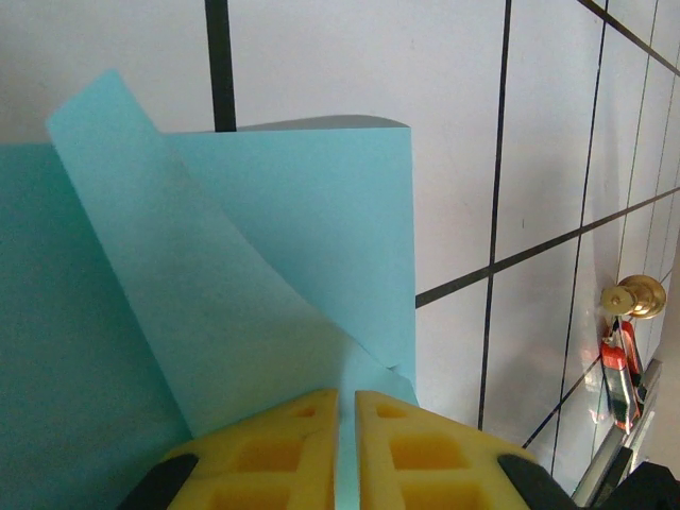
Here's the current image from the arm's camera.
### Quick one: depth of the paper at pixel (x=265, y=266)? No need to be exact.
About 8 cm

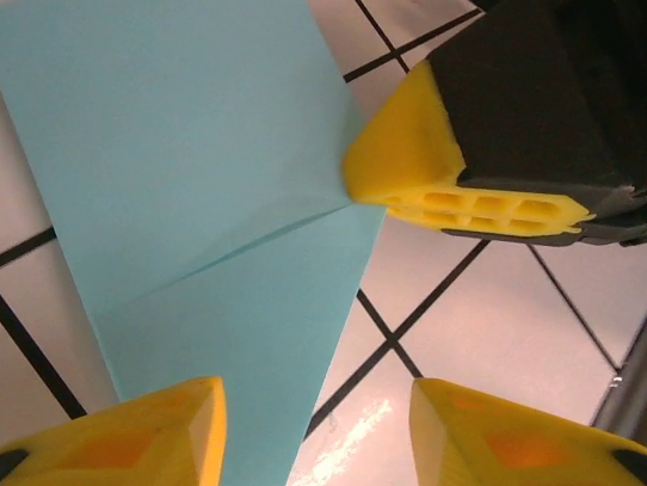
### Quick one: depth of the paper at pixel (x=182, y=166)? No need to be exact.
About 16 cm

